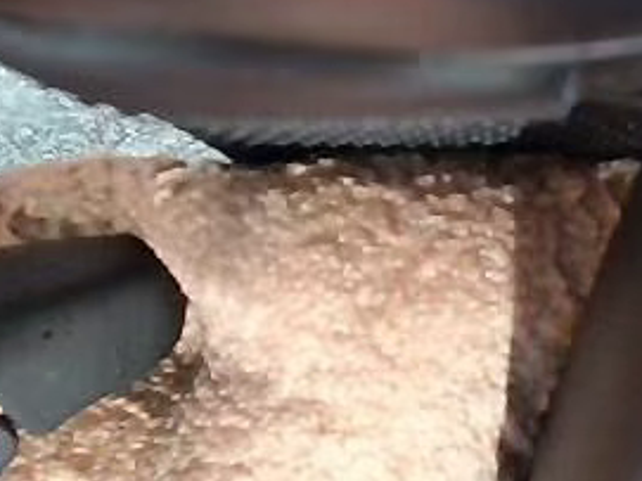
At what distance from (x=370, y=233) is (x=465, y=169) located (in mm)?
15

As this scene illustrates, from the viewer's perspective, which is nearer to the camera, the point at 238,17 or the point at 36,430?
the point at 238,17

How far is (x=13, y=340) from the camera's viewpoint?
88mm

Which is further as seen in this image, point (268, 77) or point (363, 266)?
point (363, 266)

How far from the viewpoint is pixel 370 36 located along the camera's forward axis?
2.12 inches

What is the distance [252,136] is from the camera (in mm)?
89

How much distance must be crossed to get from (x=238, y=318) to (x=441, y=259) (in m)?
0.028

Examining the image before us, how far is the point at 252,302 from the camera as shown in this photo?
3.85 inches

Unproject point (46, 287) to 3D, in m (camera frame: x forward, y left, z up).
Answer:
(0.093, 0.032, -0.006)

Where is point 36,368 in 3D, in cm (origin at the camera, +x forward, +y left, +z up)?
(9.0, 3.2, -1.5)

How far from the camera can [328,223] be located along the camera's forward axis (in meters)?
0.097

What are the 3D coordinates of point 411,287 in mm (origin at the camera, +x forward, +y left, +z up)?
(92, -12, -6)

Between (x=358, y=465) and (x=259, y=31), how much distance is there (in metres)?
0.058

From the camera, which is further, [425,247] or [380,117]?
[425,247]

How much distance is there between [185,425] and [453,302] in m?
0.041

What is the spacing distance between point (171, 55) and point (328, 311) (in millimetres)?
43

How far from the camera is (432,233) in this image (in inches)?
3.65

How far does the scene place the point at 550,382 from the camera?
8.6 cm

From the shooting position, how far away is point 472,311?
0.089m

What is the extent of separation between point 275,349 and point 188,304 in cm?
1.5

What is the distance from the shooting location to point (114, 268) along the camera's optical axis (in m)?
0.100
